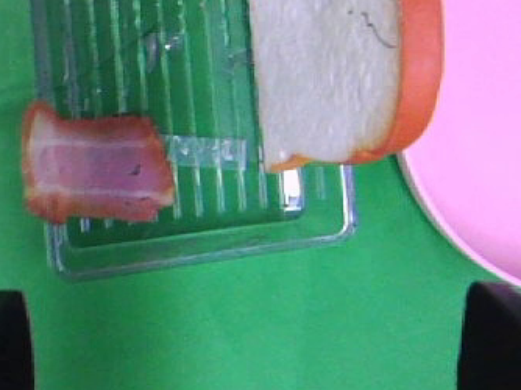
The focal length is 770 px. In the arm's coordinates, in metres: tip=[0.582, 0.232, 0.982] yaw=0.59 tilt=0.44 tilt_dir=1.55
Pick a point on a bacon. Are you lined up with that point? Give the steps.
Bacon: pixel (85, 166)
Where the gripper would land: (94, 202)
Error right in the picture ≈ -0.004 m
Error up in the picture ≈ 0.017 m
Picture right, in the arm's axes = (cos(yaw), sin(yaw)) = (cos(0.59), sin(0.59)) = (0.831, 0.556)
Picture up, in the arm's axes = (-sin(yaw), cos(yaw)) = (-0.556, 0.831)
Move = error right × picture right + error up × picture up = -0.004 × (0.831, 0.556) + 0.017 × (-0.556, 0.831) = (-0.013, 0.012) m
Goal = tip + move = (0.582, 0.232) + (-0.013, 0.012) = (0.569, 0.244) m
Length of the move = √((-0.013)² + 0.012²) = 0.018 m
Lined up (within 0.02 m)? 0.018 < 0.02, so yes
